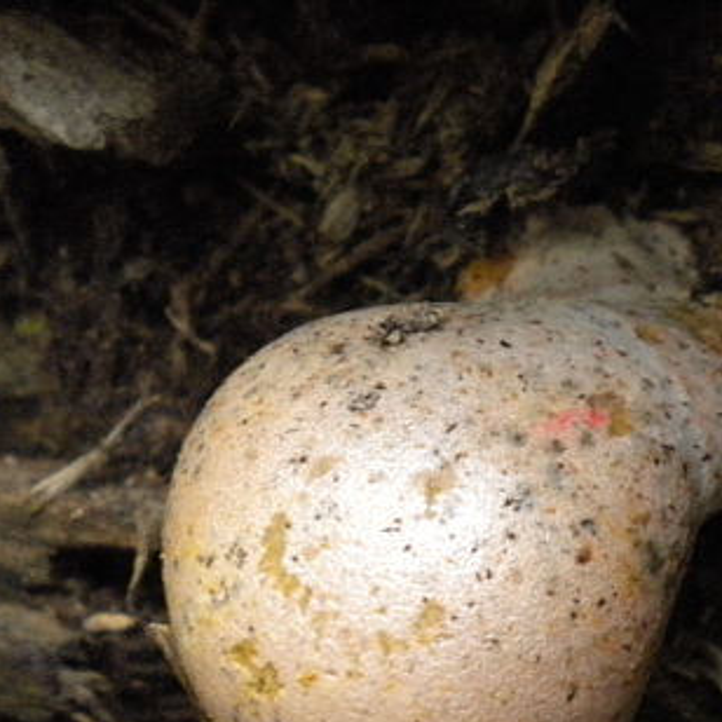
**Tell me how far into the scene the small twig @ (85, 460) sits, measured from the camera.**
153 millimeters

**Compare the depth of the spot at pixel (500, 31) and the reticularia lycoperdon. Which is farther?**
the spot at pixel (500, 31)

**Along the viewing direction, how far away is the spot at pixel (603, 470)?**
122 millimeters

